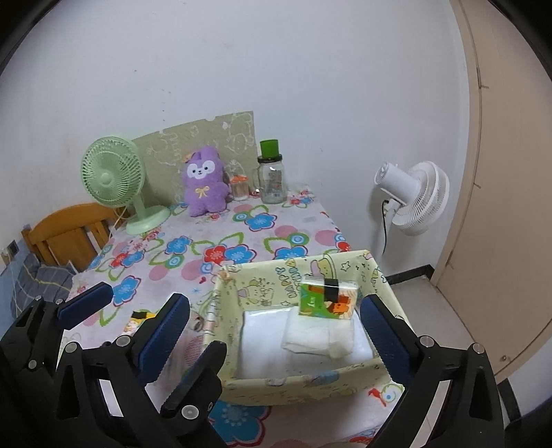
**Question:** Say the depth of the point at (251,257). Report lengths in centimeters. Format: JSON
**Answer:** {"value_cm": 43.0}

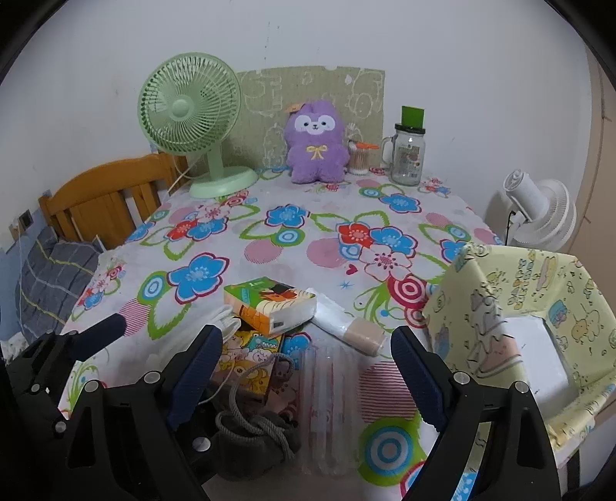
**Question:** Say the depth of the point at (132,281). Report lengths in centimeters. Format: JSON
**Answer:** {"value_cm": 27.8}

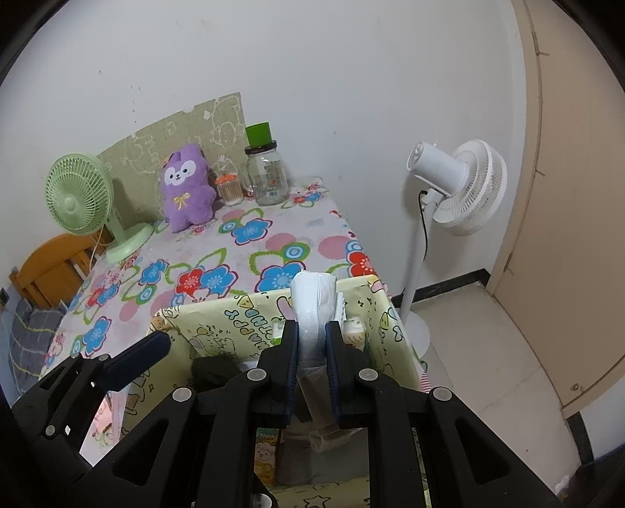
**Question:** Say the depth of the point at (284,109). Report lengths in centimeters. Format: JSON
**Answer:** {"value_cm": 52.3}

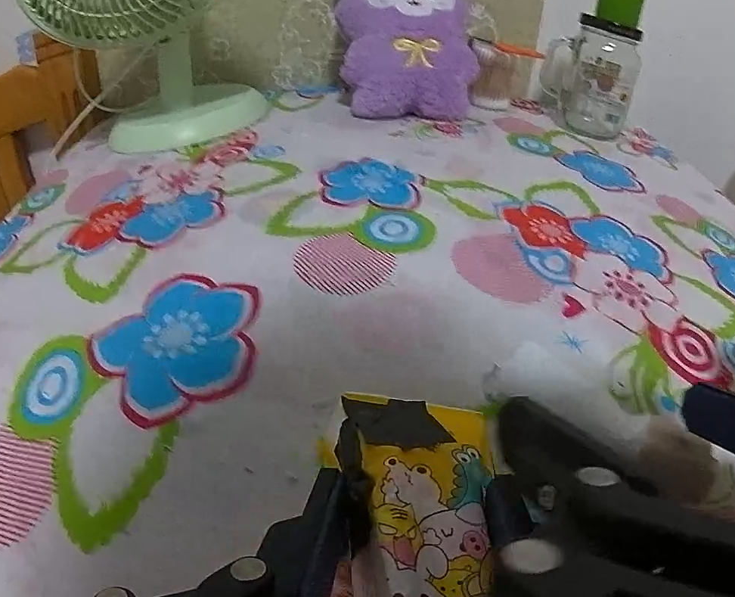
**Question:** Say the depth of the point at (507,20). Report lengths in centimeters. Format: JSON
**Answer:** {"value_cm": 50.2}

